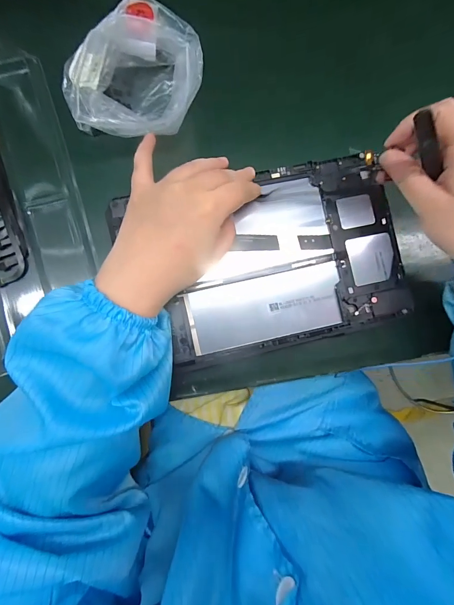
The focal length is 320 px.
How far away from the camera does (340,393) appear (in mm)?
418

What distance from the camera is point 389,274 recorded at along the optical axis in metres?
0.285

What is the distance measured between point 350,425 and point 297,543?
0.688 ft

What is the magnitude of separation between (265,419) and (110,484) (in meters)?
0.200

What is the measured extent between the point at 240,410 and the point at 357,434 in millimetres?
147

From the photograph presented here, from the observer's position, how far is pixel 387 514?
9.06 inches

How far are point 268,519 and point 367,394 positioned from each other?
0.259 metres

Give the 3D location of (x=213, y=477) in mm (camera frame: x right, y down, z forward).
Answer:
(-13, 171, 309)

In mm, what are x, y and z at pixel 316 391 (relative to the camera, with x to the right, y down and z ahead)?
(113, 112, 405)

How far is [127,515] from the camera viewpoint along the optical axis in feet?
0.803

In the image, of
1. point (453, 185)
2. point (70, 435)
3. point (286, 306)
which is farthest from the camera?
point (286, 306)

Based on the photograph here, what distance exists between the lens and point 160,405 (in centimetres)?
23.3

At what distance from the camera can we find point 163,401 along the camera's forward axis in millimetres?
236

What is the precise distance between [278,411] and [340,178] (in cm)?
27.6

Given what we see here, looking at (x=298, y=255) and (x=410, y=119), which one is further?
(x=298, y=255)

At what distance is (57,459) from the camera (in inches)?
8.52

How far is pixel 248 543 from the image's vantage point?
9.61 inches

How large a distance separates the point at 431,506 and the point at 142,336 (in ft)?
0.770

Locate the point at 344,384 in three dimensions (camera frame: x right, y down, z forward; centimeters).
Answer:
(15.6, 10.8, 42.3)

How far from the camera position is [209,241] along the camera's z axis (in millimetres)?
222

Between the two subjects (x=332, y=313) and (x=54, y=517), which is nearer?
(x=54, y=517)

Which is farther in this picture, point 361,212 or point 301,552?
point 361,212

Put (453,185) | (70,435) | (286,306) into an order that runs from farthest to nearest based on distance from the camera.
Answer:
(286,306) → (453,185) → (70,435)
